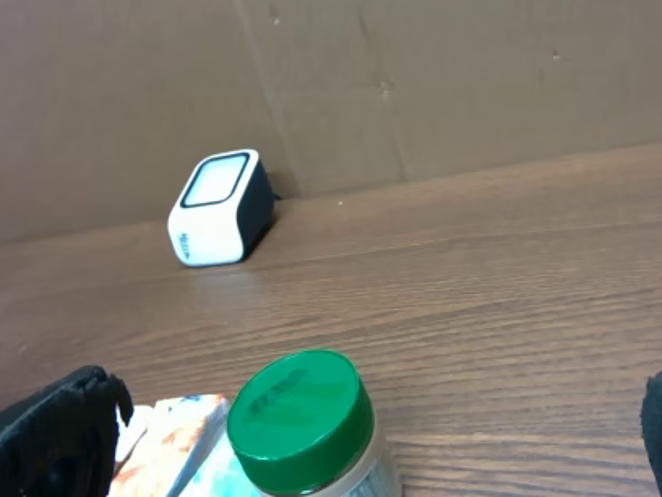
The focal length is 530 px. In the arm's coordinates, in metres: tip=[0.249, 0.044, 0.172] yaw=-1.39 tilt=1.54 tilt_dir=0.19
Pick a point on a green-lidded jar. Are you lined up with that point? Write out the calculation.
Green-lidded jar: at (305, 434)
Spot straight below the gripper: below the image
Error right in the image ~ -0.067 m
Error up in the image ~ 0.090 m
Image right, in the arm's axes = (cos(yaw), sin(yaw)) = (cos(-1.39), sin(-1.39)) = (0.180, -0.984)
Image up, in the arm's axes = (-sin(yaw), cos(yaw)) = (0.984, 0.180)
Move = error right * image right + error up * image up = -0.067 * (0.180, -0.984) + 0.090 * (0.984, 0.180) = (0.076, 0.082) m
New position = tip + move = (0.249, 0.044) + (0.076, 0.082) = (0.325, 0.126) m
Distance to move = sqrt(0.076**2 + 0.082**2) = 0.112 m
Lined up (within 0.02 m)? 0.112 >= 0.02, so no
